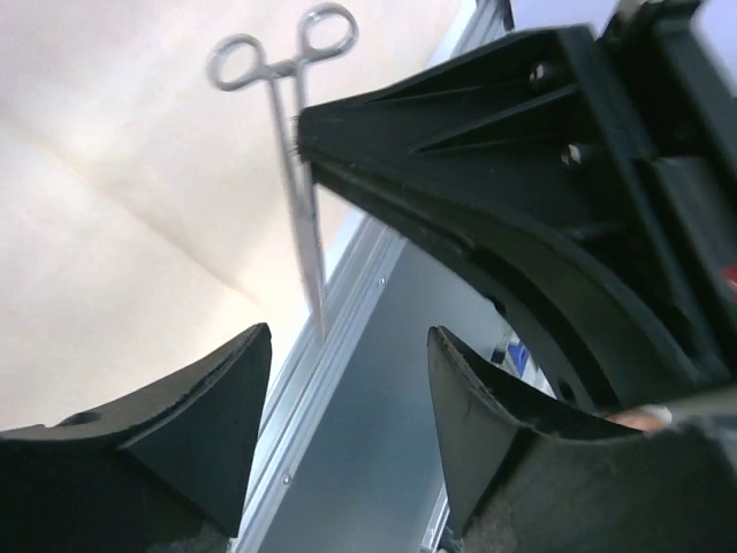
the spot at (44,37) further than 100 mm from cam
Yes
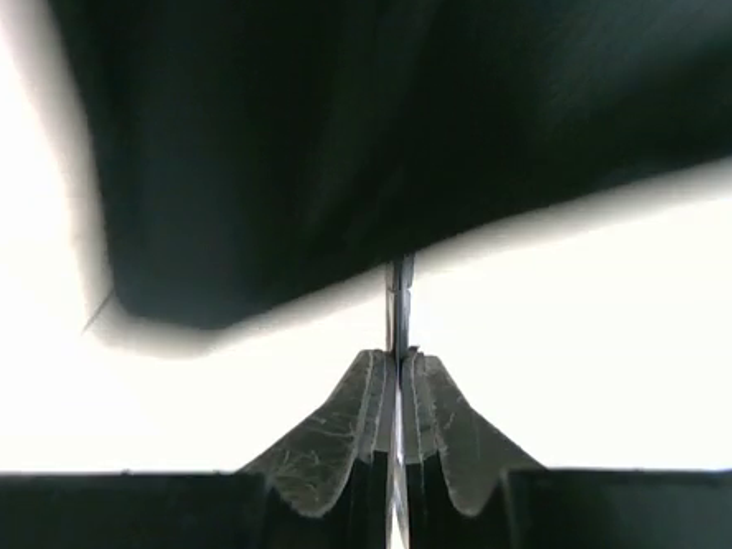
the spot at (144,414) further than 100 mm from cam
Yes
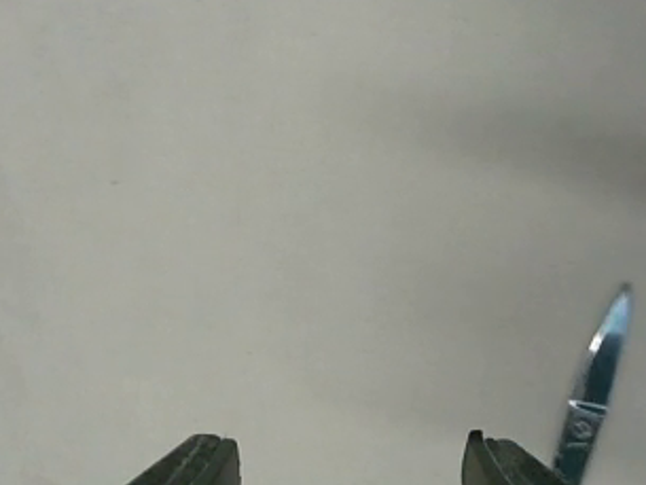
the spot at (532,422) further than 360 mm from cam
No
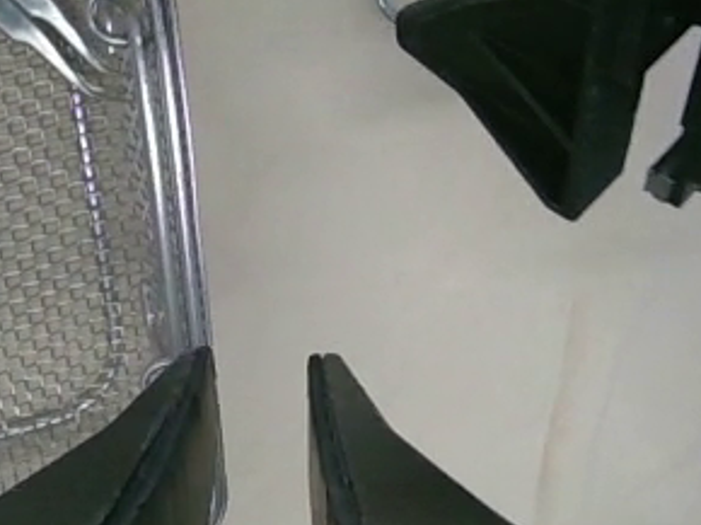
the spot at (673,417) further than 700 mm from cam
No
